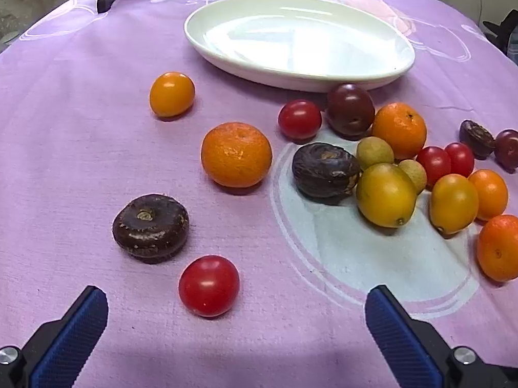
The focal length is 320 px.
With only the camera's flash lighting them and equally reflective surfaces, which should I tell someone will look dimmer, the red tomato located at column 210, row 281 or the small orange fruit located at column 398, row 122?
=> The small orange fruit
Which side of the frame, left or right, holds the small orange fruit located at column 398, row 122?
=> Right
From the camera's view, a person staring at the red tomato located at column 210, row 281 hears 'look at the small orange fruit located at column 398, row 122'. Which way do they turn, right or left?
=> Right
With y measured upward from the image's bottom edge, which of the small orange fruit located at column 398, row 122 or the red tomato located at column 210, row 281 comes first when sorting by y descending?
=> The small orange fruit
